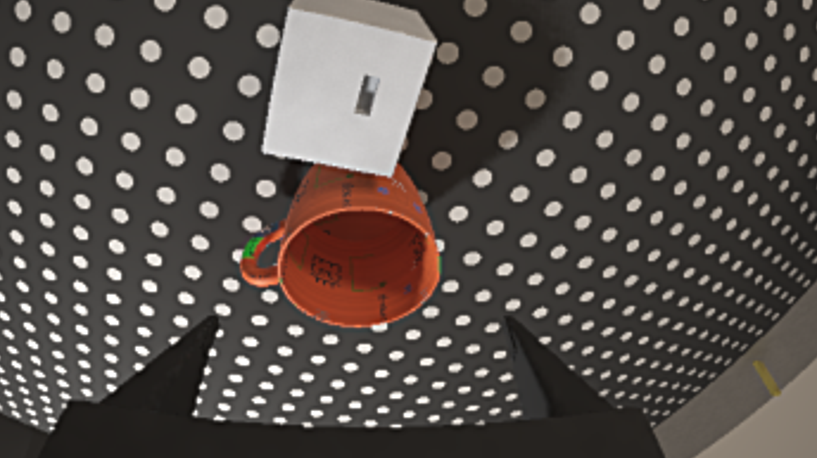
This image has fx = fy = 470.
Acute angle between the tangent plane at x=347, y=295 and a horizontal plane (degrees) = 87
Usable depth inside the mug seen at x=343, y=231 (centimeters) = 7
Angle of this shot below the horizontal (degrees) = 51
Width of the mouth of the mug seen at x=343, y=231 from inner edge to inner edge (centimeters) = 8
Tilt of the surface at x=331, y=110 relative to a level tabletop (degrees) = 0
